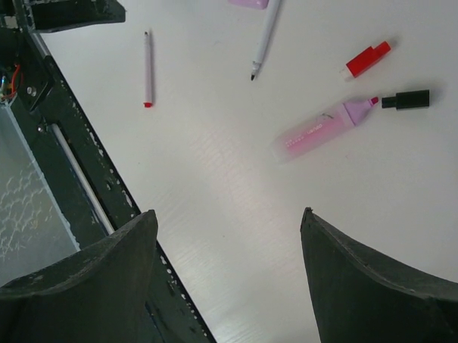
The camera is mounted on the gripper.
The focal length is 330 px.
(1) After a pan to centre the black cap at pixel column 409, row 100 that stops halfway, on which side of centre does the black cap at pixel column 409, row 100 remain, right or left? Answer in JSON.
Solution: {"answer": "right"}
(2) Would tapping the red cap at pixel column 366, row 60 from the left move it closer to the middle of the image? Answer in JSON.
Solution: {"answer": "no"}
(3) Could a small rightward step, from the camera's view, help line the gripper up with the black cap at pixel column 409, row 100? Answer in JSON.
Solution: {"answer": "yes"}
